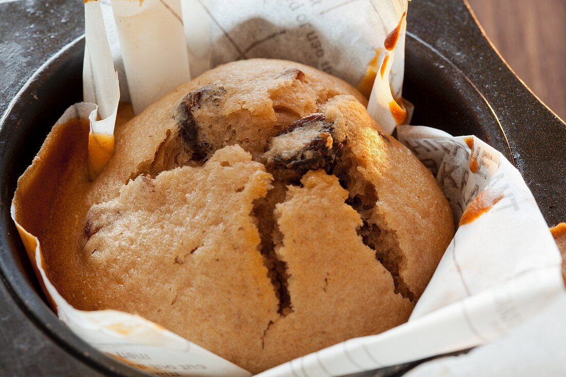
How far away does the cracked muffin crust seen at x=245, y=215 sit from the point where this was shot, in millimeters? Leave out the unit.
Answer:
137
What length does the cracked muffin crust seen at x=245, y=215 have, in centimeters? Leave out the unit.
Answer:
7.2
